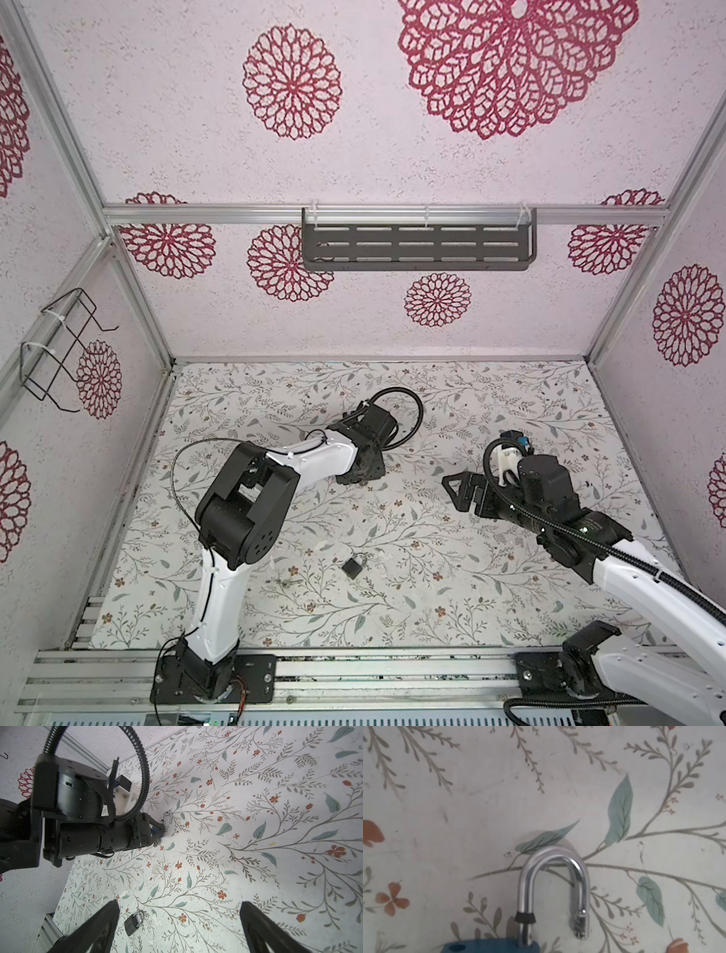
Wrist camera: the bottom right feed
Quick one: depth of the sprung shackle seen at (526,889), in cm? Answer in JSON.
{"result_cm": 9.5}
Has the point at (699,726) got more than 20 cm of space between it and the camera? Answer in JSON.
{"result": false}
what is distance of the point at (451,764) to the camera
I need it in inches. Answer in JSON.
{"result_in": 3.5}
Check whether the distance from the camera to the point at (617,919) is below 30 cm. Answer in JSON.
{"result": true}
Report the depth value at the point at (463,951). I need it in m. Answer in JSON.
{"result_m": 0.080}
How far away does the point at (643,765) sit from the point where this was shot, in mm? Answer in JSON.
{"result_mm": 116}
